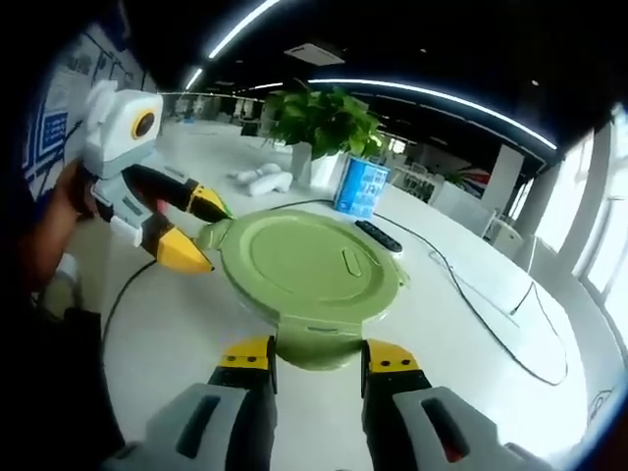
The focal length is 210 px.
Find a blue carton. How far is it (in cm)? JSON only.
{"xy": [363, 183], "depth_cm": 46.4}
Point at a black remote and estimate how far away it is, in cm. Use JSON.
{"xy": [374, 231], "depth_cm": 42.5}
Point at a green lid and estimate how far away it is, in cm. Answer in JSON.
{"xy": [317, 275], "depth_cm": 16.4}
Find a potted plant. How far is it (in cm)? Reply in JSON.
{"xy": [324, 125], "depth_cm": 48.7}
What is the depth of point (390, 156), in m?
5.10
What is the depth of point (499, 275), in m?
0.49
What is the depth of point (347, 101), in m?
0.45
